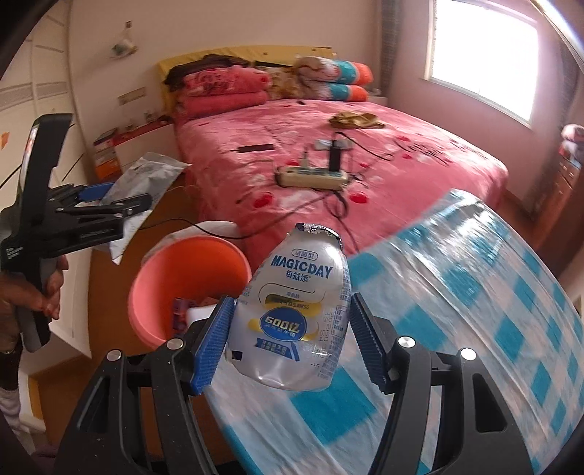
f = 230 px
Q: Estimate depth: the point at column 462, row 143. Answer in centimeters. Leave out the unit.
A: 113.0
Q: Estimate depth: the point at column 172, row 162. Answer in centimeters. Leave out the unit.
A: 21.6
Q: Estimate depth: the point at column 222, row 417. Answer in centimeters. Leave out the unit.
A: 13.8
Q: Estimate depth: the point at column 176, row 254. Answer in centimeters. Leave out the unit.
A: 38.8
